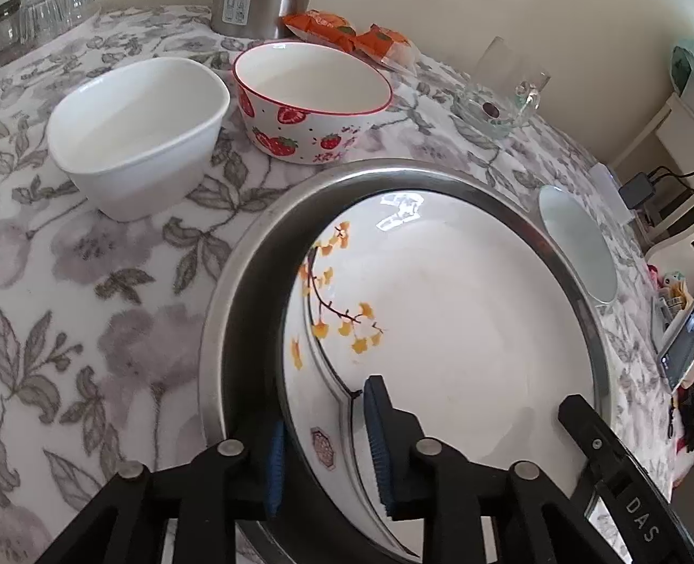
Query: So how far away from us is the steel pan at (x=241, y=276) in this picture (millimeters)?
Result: 113 millimetres
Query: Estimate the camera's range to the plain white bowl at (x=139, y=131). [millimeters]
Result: 195 millimetres
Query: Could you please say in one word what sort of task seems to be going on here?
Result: Tidying
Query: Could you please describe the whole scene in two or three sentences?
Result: A black robotic gripper reaches over a table covered with a grey floral cloth, where a white plate with a yellow flower design rests in a round metal pan. Around the pan are a plain white bowl, a white bowl with red strawberries and a red rim, and a pale bowl on the right. Orange packets and a clear glass mug sit towards the back, near the wall.
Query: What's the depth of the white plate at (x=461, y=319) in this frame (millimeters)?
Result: 169 millimetres
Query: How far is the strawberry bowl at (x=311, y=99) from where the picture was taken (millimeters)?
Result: 259 millimetres
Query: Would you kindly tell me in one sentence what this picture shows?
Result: The picture shows black gripper jaws around the edge of a decorated white plate in a metal pan, with several bowls nearby on a flower-patterned tablecloth.
